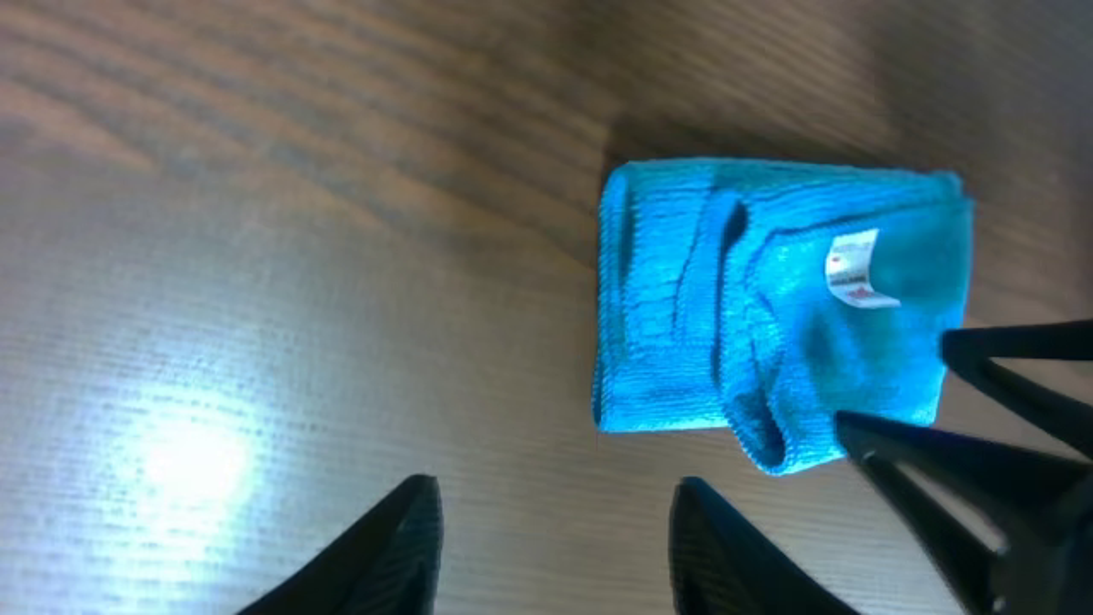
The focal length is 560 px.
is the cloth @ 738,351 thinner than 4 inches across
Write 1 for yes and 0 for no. 0
